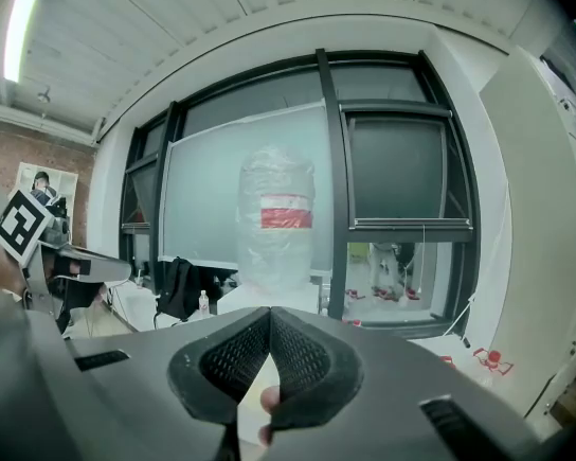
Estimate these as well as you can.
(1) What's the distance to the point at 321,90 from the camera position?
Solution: 104.5 centimetres.
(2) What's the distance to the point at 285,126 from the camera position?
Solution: 106.3 centimetres.
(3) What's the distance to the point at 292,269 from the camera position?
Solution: 45.6 centimetres.
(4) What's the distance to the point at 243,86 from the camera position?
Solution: 122.7 centimetres.
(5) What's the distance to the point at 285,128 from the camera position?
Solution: 106.3 centimetres.
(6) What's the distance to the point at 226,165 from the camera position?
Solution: 116.9 centimetres.
